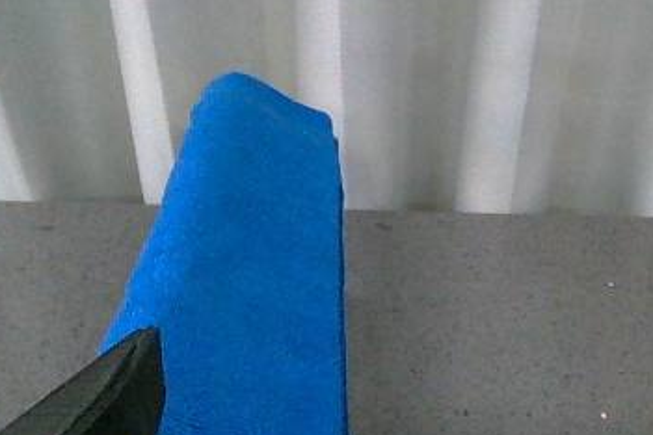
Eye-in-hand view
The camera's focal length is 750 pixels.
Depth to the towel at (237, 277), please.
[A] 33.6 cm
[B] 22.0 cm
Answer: [A]
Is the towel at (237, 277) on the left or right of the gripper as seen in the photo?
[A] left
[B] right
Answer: [A]
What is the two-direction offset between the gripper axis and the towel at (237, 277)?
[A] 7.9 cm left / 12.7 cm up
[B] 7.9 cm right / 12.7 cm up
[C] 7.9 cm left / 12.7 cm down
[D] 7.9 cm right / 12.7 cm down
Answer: [C]
